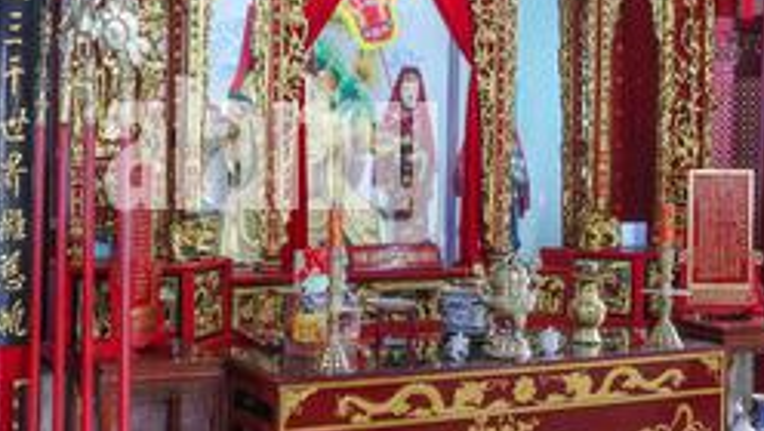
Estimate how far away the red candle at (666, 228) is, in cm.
584.4
